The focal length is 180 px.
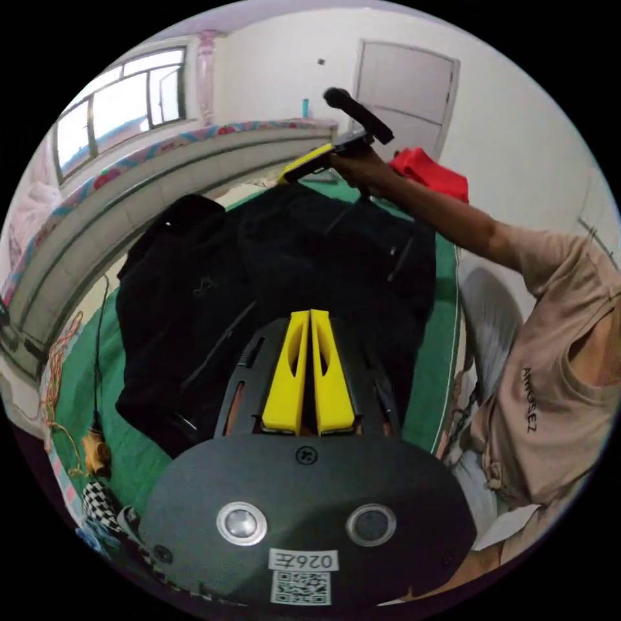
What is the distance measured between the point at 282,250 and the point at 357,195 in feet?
1.924

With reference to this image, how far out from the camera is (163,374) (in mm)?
238

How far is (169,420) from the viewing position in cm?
21.7

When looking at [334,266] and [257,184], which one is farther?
[257,184]

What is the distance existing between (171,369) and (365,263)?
18.76 inches

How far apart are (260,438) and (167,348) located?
31.9cm

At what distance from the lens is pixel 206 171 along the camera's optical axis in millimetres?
959

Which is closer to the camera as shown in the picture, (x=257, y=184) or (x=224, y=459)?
(x=224, y=459)

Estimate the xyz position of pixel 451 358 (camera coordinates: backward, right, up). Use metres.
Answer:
(-0.328, 0.308, -0.093)

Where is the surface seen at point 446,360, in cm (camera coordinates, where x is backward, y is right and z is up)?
(-32.4, 28.9, -9.4)

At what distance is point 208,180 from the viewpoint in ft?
3.360

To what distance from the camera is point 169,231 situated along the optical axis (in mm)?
351

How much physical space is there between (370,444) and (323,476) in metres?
0.018

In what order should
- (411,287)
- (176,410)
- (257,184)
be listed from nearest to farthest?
(176,410) < (411,287) < (257,184)

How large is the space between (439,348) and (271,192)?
2.469ft

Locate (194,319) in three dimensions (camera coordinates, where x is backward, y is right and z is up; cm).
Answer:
(-29.7, -22.0, -0.6)

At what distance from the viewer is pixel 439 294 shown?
420mm

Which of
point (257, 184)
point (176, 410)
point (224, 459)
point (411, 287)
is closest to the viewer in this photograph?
point (224, 459)

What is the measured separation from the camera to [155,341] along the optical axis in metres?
0.256

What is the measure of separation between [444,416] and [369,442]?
34.6cm

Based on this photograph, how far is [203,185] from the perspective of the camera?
1.014 metres

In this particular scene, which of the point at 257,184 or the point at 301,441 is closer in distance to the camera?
the point at 301,441

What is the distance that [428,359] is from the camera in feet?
1.064
